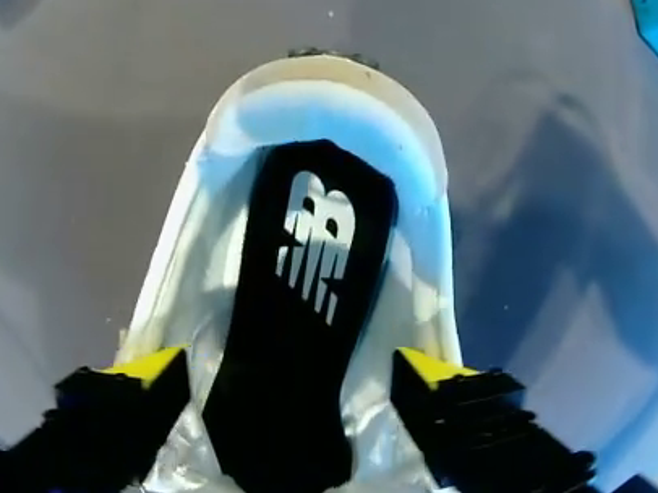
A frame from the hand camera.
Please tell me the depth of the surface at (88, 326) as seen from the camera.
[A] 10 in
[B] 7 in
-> [B] 7 in
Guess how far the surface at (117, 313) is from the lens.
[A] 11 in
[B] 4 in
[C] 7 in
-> [C] 7 in
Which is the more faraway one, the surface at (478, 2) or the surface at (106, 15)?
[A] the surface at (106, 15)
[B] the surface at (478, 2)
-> [B] the surface at (478, 2)
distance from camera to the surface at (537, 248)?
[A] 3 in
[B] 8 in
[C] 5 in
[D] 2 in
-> [B] 8 in
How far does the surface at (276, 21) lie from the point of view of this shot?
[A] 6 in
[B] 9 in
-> [A] 6 in
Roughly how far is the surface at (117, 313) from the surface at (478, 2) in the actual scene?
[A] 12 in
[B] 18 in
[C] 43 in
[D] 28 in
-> [A] 12 in
